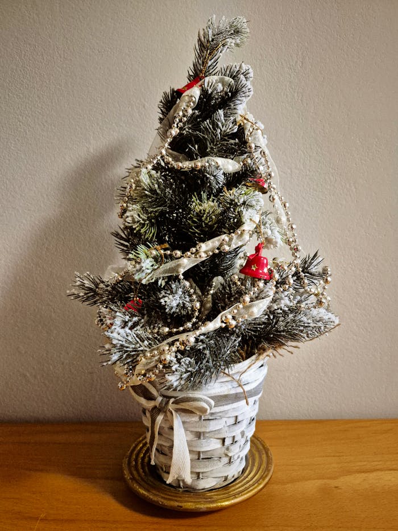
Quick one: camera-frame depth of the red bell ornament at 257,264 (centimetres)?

62.2 cm

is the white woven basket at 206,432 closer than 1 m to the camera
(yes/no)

yes

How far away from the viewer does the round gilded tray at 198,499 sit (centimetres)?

63.6 cm

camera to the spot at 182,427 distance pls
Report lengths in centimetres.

62.4 cm

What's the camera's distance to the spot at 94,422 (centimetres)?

82.1 cm

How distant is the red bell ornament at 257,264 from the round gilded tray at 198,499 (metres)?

0.244 m

